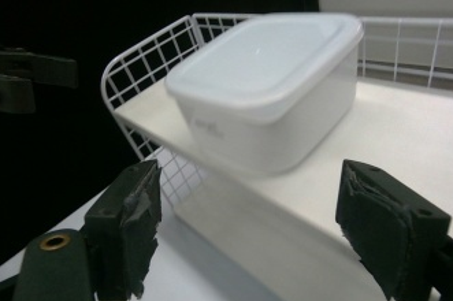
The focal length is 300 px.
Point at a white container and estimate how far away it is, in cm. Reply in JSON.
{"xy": [262, 88], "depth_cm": 18.2}
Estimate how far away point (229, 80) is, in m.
0.203
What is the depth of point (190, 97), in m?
0.205
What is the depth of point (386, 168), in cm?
19.2
